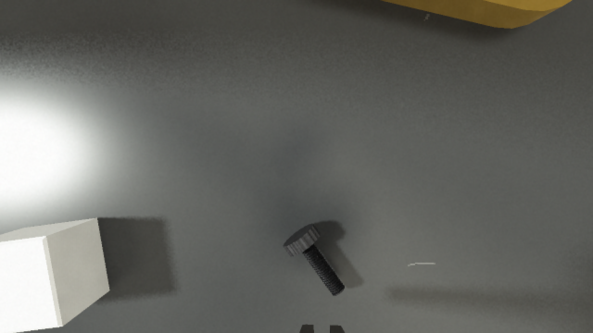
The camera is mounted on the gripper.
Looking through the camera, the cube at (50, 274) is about 6.0 inches away.
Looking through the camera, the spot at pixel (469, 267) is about 7.5 inches away.
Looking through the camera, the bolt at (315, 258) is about 7.0 inches away.
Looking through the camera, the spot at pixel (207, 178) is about 7.4 inches away.
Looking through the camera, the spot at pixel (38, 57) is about 7.3 inches away.
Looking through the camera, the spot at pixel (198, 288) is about 7.6 inches away.
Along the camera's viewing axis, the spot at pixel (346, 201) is 7.4 inches out.
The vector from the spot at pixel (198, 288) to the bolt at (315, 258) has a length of 2.7 inches.
